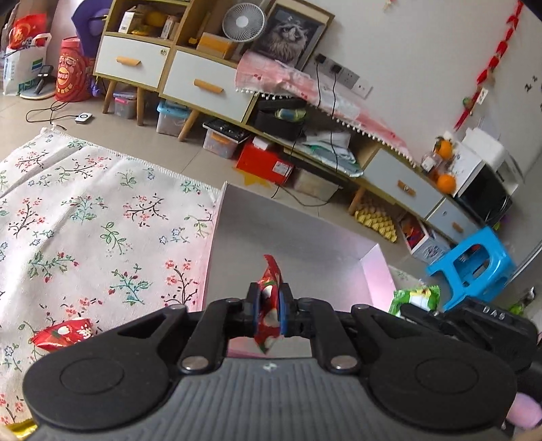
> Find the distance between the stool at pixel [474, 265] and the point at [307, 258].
Best guess: 151.7 centimetres.
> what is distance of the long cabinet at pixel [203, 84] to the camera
82.0 centimetres or so.
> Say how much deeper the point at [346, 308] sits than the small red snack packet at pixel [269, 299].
By about 17.1 centimetres.
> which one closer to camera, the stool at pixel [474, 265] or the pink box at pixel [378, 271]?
Should be the pink box.
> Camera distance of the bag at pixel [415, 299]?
21.6 centimetres or so.
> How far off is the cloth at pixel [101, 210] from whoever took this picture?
Depth: 23.3 centimetres.
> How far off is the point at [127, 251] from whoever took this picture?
Approximately 22.0 centimetres.
